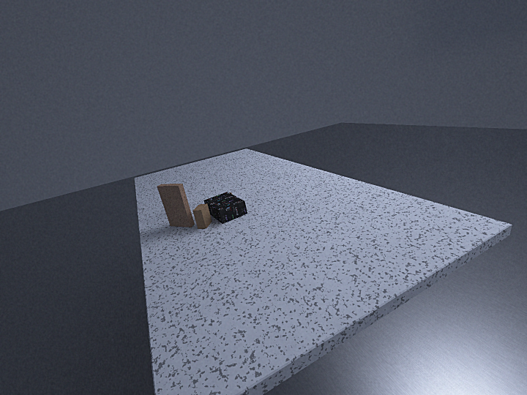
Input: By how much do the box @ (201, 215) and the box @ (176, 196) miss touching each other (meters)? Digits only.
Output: 0.026
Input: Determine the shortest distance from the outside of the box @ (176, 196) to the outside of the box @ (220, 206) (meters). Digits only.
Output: 0.064
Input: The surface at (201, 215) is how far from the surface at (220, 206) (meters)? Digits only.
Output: 0.067
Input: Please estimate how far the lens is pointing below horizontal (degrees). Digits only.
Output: 22
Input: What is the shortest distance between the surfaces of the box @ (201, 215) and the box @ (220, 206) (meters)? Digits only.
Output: 0.016
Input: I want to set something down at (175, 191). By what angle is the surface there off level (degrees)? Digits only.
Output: 90
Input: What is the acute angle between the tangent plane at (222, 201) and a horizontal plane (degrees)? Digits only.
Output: 0
